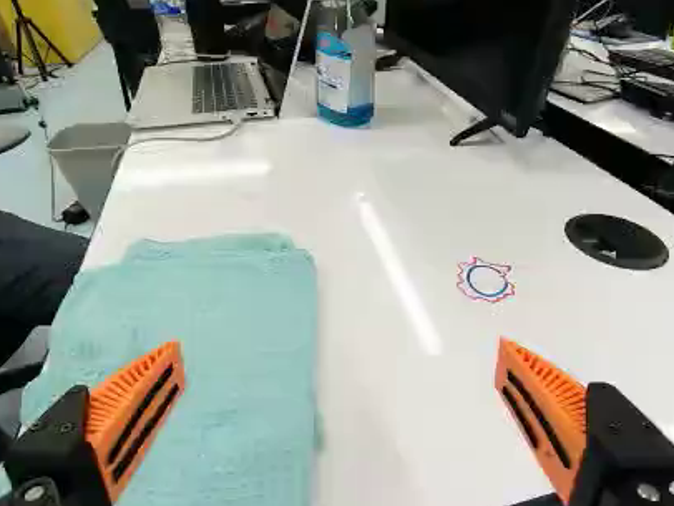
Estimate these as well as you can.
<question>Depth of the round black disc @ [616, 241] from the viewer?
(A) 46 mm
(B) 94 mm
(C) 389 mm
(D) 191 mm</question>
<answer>C</answer>
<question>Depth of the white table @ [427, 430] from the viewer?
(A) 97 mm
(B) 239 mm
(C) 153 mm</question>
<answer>B</answer>
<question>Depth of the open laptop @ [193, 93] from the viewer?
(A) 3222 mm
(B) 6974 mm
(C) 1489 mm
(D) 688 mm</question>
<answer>D</answer>
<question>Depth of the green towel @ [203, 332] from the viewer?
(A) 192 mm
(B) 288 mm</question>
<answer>B</answer>
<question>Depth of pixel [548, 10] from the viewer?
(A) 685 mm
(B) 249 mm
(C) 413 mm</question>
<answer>C</answer>
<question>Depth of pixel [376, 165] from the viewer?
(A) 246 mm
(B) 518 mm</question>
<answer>B</answer>
